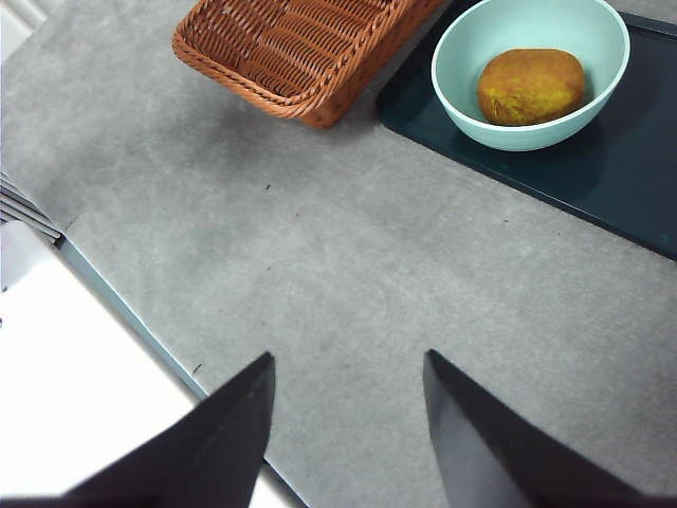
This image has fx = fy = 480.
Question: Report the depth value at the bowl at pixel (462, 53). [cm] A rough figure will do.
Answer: 35 cm.

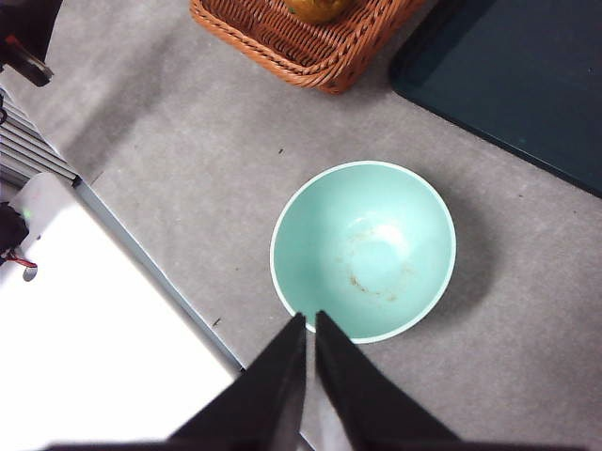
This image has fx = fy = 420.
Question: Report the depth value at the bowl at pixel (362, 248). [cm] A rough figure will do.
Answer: 32 cm.

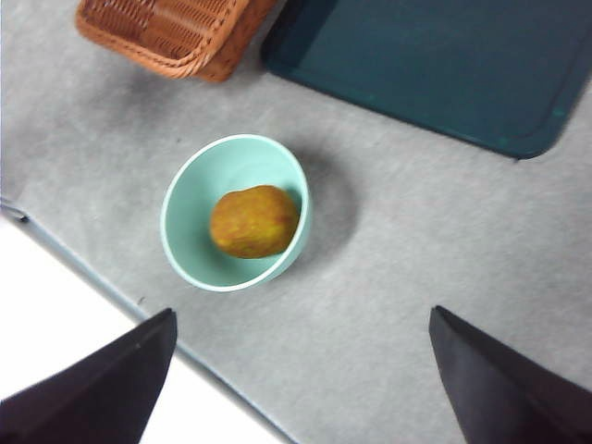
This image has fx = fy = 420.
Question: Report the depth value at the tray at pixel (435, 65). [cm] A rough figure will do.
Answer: 34 cm.

